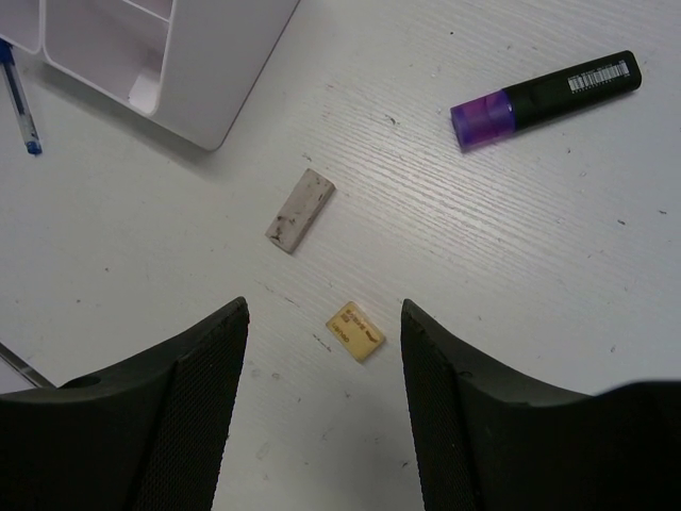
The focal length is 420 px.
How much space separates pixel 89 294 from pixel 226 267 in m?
0.118

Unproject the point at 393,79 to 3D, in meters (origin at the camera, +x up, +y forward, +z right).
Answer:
(0.122, 0.276, 0.035)

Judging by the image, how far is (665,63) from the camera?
24.1cm

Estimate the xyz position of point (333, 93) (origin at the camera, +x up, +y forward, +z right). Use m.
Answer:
(0.116, 0.285, -0.005)

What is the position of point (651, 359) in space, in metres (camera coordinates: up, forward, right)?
(-0.055, 0.234, 0.177)

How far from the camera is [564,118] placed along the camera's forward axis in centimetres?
25.1

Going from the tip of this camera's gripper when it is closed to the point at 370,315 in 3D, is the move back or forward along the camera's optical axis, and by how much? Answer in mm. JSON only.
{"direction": "forward", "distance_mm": 122}

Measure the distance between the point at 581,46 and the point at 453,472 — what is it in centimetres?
27.4

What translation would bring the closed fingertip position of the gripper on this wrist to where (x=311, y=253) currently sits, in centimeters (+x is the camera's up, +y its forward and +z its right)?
(2.2, 13.3, -1.4)

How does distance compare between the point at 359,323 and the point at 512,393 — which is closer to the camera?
the point at 512,393

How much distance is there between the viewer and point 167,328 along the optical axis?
0.304 m

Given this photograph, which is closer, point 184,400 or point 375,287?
point 184,400

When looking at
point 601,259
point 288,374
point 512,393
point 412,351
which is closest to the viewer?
point 512,393

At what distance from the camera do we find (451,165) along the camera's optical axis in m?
0.265

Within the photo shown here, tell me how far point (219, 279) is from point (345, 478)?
0.159 meters

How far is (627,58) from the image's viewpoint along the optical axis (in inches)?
9.27

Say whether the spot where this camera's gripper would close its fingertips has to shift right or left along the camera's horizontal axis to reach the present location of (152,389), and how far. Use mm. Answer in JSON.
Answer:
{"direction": "left", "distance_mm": 28}

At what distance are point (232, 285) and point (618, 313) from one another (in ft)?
0.802

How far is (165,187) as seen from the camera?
1.018ft

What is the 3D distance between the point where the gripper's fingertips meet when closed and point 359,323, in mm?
115

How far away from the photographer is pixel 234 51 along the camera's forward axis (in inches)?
10.26

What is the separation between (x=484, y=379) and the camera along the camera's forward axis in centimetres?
8.0

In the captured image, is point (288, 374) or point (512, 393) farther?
point (288, 374)

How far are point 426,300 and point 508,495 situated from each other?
0.674ft

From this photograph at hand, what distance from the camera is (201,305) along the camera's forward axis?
29.9cm

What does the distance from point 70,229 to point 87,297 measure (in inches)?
2.23

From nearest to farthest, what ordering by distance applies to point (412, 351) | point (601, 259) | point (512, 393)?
1. point (512, 393)
2. point (412, 351)
3. point (601, 259)
